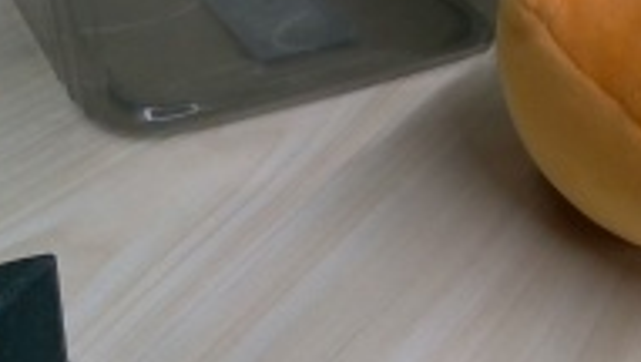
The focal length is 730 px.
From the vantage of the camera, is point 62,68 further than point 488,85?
No

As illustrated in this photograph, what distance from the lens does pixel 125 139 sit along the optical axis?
10.15 inches

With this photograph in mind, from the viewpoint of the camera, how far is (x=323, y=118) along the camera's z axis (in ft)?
0.92

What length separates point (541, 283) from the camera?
0.785 feet

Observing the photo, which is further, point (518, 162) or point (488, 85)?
point (488, 85)

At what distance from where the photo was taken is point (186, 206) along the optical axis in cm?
24.1

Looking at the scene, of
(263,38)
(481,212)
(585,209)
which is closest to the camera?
(585,209)

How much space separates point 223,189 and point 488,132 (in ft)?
0.36

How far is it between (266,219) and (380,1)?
130 mm

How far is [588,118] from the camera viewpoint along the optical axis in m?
0.21

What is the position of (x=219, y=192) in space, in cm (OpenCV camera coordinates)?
(-3.4, 0.4, 24.7)

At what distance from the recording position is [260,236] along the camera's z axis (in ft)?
0.77

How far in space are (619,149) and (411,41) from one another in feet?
0.40

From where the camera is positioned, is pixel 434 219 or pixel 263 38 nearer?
pixel 434 219

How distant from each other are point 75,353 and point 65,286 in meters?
0.02

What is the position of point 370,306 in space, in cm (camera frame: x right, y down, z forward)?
(1.6, 3.9, 22.3)

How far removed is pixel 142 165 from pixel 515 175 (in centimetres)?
13.6

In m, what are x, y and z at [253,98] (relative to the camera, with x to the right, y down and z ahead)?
(-0.025, -0.030, 0.274)

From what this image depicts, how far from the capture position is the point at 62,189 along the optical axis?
0.24 metres

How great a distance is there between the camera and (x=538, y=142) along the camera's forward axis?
233 millimetres

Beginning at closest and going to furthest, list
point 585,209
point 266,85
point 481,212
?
point 585,209
point 481,212
point 266,85

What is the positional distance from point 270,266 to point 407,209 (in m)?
0.06

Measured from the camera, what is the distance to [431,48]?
308 millimetres
